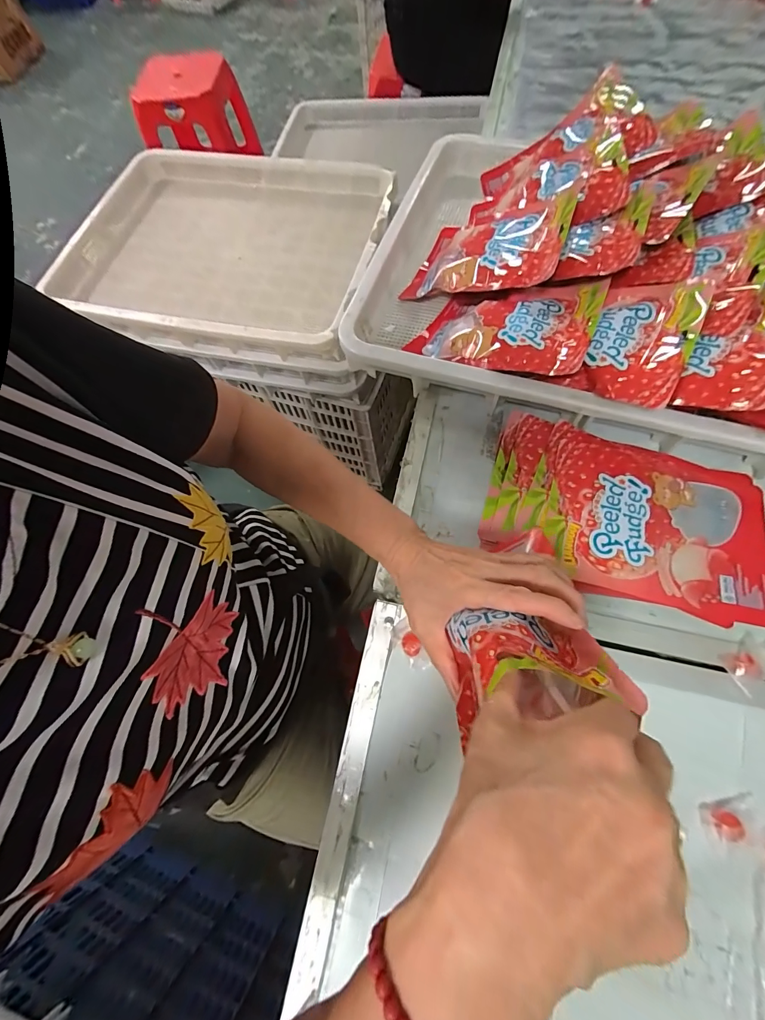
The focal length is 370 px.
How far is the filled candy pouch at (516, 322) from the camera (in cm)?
44.3
